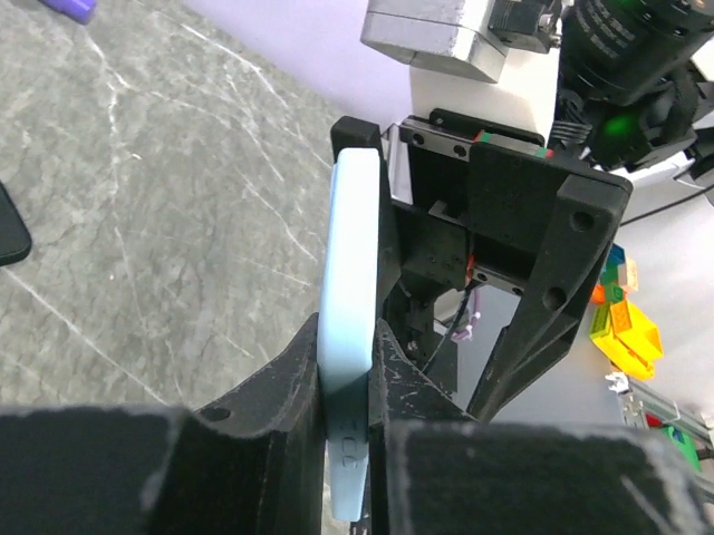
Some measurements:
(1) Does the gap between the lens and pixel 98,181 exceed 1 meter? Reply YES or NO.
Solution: NO
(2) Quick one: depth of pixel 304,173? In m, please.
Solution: Around 0.579 meters
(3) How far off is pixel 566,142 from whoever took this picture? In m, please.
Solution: Around 0.221 meters
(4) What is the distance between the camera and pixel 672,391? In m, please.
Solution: Around 1.655 meters
